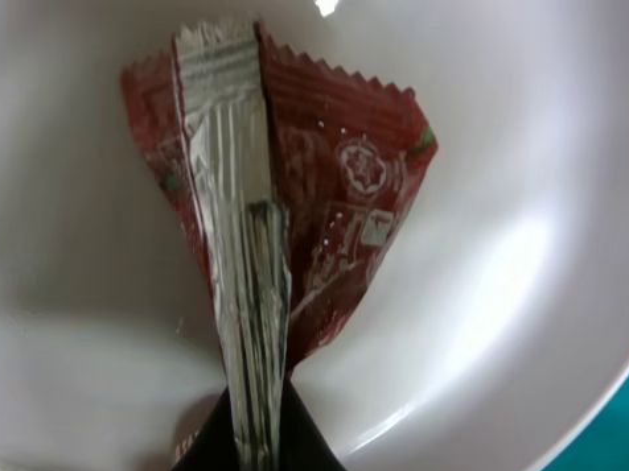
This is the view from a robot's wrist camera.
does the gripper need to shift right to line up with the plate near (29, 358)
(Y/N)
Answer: N
